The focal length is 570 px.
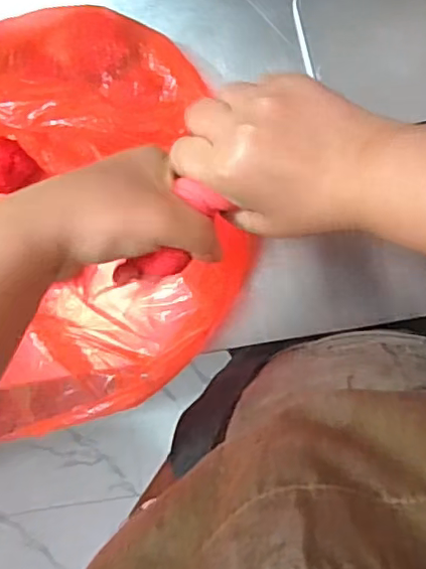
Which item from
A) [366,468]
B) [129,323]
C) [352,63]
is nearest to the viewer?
[366,468]

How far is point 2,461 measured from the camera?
5.068 ft

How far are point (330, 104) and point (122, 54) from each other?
22.9 cm

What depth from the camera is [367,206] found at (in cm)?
26.7

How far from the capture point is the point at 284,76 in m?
0.28

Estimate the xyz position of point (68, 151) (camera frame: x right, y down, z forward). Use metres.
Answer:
(-0.106, -0.101, 0.422)

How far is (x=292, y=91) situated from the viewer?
27.5 cm

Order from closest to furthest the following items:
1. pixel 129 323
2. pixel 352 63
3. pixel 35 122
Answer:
1. pixel 35 122
2. pixel 352 63
3. pixel 129 323

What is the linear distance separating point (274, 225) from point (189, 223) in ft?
0.15

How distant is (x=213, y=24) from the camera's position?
487mm

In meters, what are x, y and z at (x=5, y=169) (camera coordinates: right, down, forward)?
(-0.176, -0.101, 0.493)

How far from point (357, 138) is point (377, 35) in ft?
0.67

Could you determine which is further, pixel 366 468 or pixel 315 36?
pixel 315 36

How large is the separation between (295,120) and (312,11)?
0.722ft

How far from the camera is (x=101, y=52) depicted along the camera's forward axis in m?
0.43

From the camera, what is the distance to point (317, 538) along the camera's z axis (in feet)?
0.52

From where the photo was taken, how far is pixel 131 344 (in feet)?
1.71

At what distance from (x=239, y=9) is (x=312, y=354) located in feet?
1.01

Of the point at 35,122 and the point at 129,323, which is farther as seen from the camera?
the point at 129,323

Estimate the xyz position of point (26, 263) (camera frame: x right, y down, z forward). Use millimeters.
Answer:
(-83, -12, 268)

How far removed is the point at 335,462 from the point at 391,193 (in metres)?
0.12

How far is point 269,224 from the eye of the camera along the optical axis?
0.30 meters
